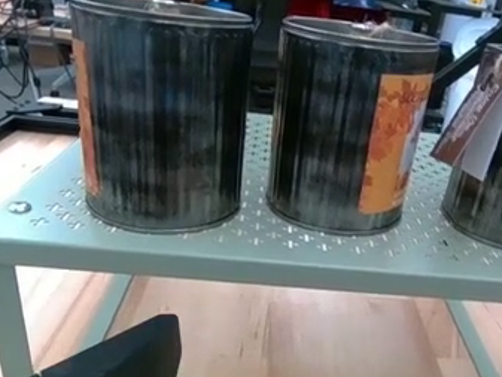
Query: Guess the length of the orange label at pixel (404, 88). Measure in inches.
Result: 2.6
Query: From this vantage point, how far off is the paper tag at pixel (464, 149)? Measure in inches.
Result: 9.5
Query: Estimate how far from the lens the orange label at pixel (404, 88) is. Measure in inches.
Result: 8.3
